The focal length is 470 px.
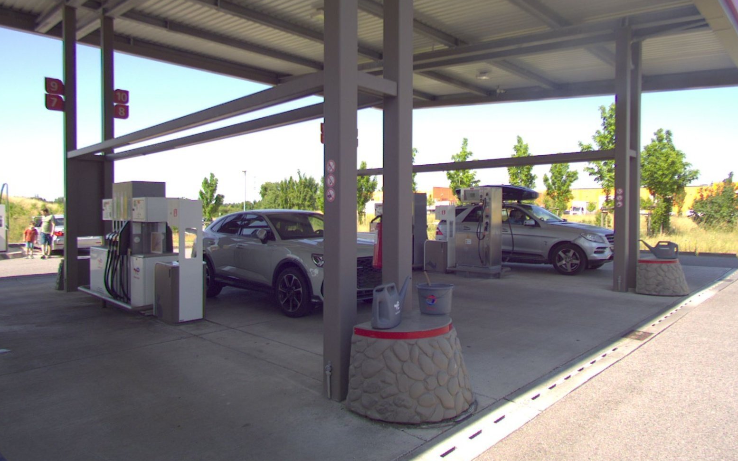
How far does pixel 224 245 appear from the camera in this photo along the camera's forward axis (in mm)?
7984

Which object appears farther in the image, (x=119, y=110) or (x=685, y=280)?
(x=119, y=110)

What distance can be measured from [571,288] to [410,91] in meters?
6.54

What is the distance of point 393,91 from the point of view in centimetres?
398

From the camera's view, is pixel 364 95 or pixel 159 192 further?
pixel 159 192

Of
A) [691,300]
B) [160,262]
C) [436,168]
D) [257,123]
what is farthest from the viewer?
[436,168]

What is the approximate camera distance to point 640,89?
8.97 meters

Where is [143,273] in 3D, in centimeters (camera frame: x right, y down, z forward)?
(-327, 61, 680)

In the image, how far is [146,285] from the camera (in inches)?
269

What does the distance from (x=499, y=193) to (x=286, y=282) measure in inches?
239

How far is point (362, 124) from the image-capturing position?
3.73m

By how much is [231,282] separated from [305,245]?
179 centimetres

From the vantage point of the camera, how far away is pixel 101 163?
31.6 feet

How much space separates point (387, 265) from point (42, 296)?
7988 mm

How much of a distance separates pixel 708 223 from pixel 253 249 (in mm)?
29661

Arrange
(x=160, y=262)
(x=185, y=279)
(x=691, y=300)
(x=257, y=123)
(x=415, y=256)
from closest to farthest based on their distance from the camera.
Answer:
(x=415, y=256) → (x=257, y=123) → (x=185, y=279) → (x=160, y=262) → (x=691, y=300)

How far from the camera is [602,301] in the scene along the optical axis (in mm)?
7901

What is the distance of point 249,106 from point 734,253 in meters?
17.1

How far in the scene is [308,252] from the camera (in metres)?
6.49

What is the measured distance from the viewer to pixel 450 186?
3561 cm

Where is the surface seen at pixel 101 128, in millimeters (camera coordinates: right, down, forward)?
(-5486, -2034, 9476)

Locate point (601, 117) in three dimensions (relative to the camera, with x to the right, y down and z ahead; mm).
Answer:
(10894, -5165, 22428)

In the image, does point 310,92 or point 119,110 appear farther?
point 119,110
